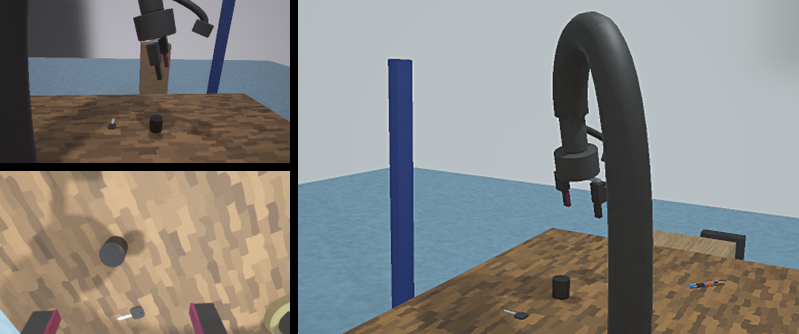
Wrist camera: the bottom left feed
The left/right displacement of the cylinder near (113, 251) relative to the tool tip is 1.0 inches to the left.
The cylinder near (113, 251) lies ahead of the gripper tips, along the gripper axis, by 5.5 inches.
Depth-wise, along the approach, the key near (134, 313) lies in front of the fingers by 5.6 inches.
